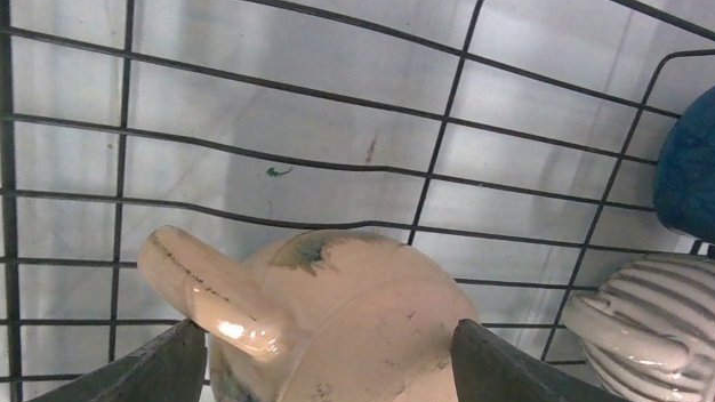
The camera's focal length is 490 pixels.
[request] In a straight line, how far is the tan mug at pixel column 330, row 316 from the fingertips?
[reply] 5 mm
